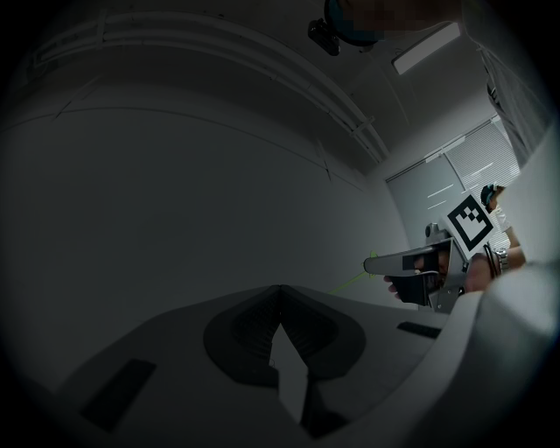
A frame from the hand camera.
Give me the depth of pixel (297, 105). 1.34 m
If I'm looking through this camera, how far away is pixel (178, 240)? 0.42 m
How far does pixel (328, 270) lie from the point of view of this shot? 0.78 m
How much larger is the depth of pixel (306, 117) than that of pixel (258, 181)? 0.75 m
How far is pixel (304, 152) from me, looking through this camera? 1.20 m
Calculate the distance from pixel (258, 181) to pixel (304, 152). 0.74 m
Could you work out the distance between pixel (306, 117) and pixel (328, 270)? 1.87 m
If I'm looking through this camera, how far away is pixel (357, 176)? 1.80 m
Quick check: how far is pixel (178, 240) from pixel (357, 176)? 2.24 m
